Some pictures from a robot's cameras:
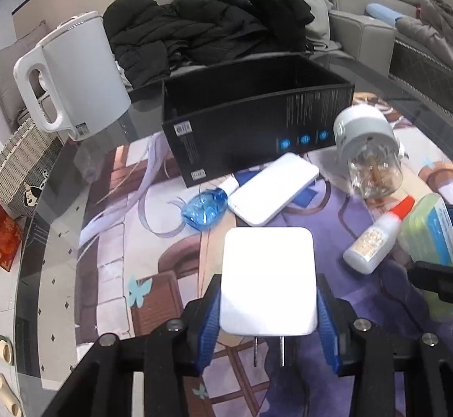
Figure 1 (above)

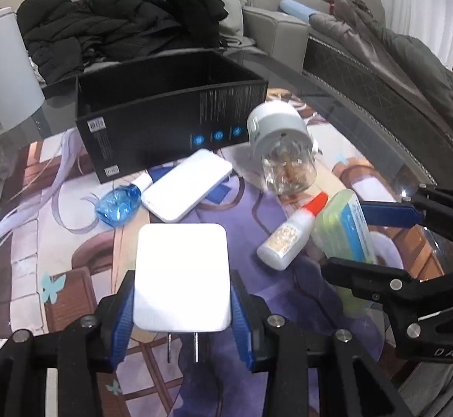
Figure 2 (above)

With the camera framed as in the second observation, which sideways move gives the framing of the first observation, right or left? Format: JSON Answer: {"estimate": "left"}
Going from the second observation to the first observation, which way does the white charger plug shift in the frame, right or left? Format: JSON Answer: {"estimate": "right"}
